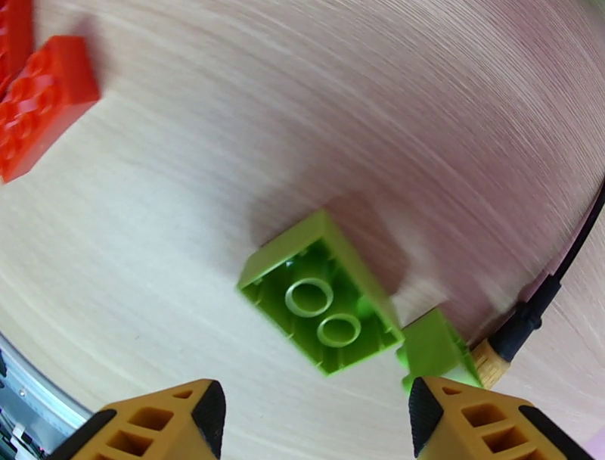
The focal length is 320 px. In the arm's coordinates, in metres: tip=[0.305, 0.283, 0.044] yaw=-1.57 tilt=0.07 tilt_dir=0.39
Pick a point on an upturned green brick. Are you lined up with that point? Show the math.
Upturned green brick: pixel (321, 303)
Going straight down, the gripper lands at: (320, 367)
Error right in the picture: about 0.000 m
Error up in the picture: about 0.026 m
Picture right, in the arm's axes = (cos(yaw), sin(yaw)) = (cos(-1.57), sin(-1.57)) = (0.001, -1.000)
Picture up, in the arm's axes = (-sin(yaw), cos(yaw)) = (1.000, 0.001)
Move = error right * picture right + error up * picture up = 0.000 * (0.001, -1.000) + 0.026 * (1.000, 0.001) = (0.026, 0.000) m
Target = tip + move = (0.305, 0.283) + (0.026, 0.000) = (0.331, 0.283) m
Distance to move = sqrt(0.026^2 + 0.000^2) = 0.026 m
Lined up (within 0.02 m)? 0.026 >= 0.02, so no
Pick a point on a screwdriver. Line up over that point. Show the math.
Screwdriver: pixel (499, 355)
Going straight down, the gripper lands at: (320, 367)
Error right in the picture: about 0.077 m
Error up in the picture: about -0.011 m (measured in the arm's xy plane; from this camera angle, the point appears above the landing spot)
Picture right, in the arm's axes = (cos(yaw), sin(yaw)) = (cos(-1.57), sin(-1.57)) = (0.001, -1.000)
Picture up, in the arm's axes = (-sin(yaw), cos(yaw)) = (1.000, 0.001)
Move = error right * picture right + error up * picture up = 0.077 * (0.001, -1.000) + (-0.011) * (1.000, 0.001) = (-0.011, -0.077) m
Target = tip + move = (0.305, 0.283) + (-0.011, -0.077) = (0.294, 0.206) m
Distance to move = sqrt((-0.011)^2 + (-0.077)^2) = 0.078 m
Lined up already (within 0.02 m)? 0.078 >= 0.02, so no
